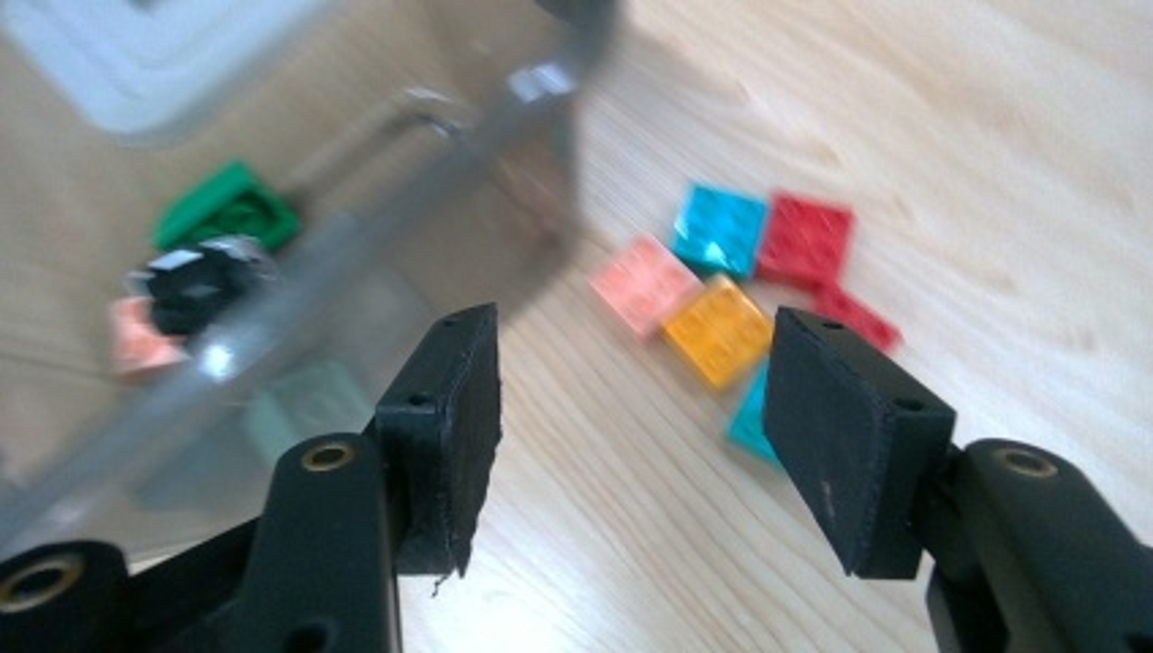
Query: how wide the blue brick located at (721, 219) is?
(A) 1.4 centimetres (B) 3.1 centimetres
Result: B
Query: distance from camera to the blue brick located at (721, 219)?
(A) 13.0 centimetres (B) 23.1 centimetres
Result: B
